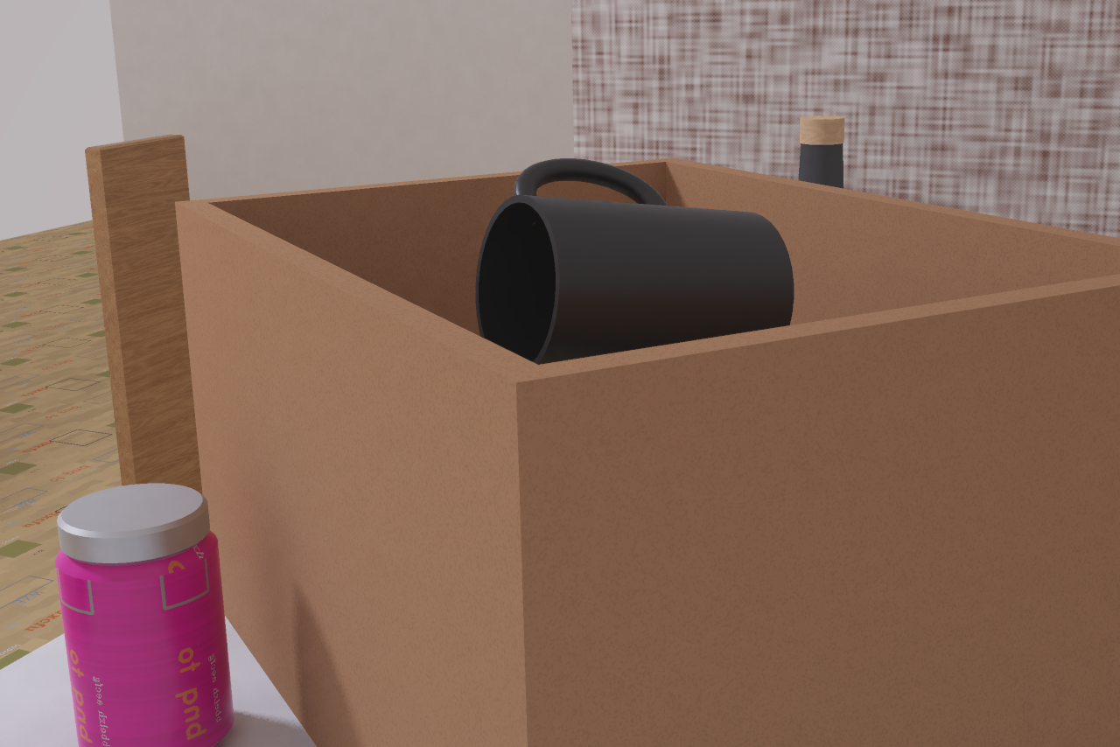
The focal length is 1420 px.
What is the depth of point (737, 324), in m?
0.58
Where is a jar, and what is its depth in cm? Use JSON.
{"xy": [144, 618], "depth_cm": 58.6}
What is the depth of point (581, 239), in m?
0.55
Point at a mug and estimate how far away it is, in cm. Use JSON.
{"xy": [622, 269], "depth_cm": 54.9}
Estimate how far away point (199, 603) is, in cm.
60.1
